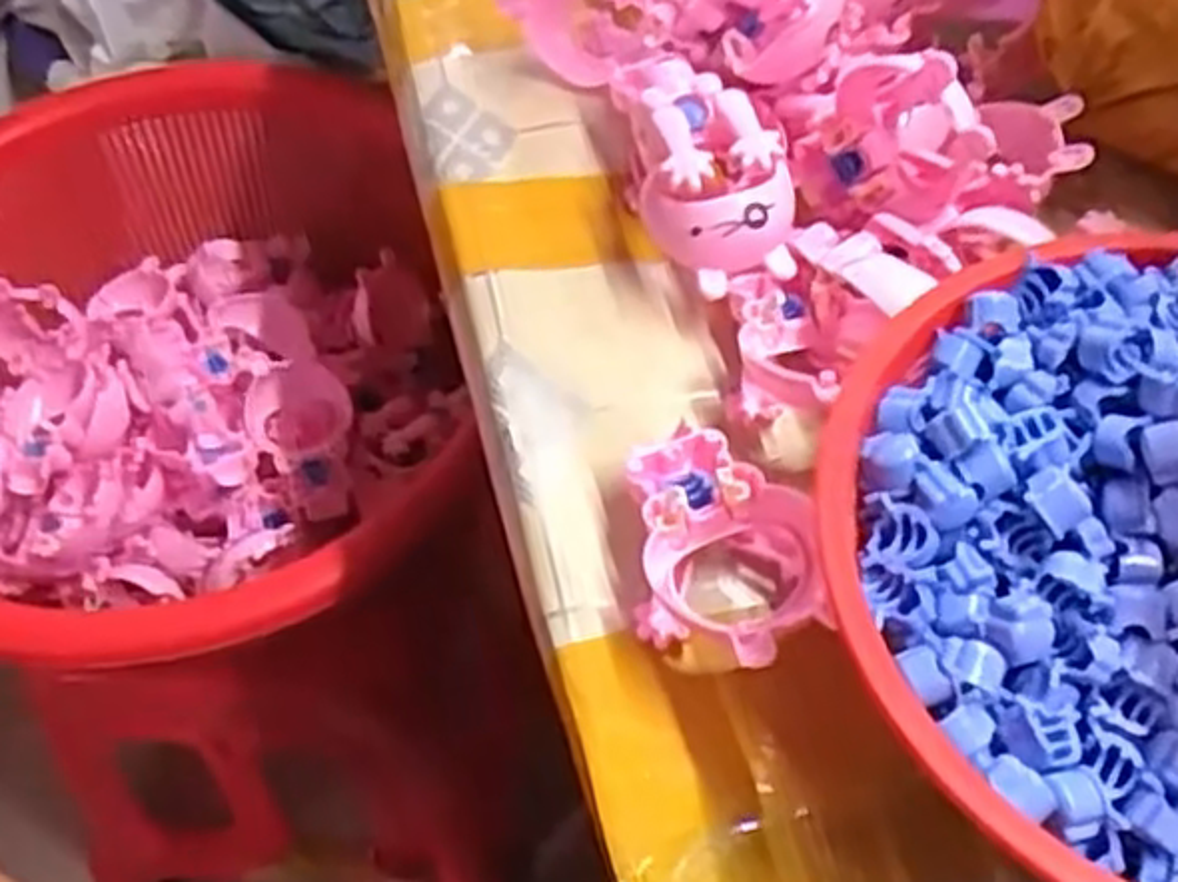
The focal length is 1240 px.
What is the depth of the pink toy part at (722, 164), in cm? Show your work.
Edges: (688, 66), (709, 298)
True span ≈ 9.4 cm
Span in the image = √((709 − 688)² + (298 − 66)²) = 233 px
Depth = focal length × true span ÷ span in the image = 1240 × 9.4 ÷ 233 = 50.0 cm
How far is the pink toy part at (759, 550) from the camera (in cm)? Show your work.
Edges: (724, 434), (724, 645)
True span ≈ 7.0 cm
Span in the image = 645 − 434 = 211 px
Depth = focal length × true span ÷ span in the image = 1240 × 7.0 ÷ 211 = 41.1 cm
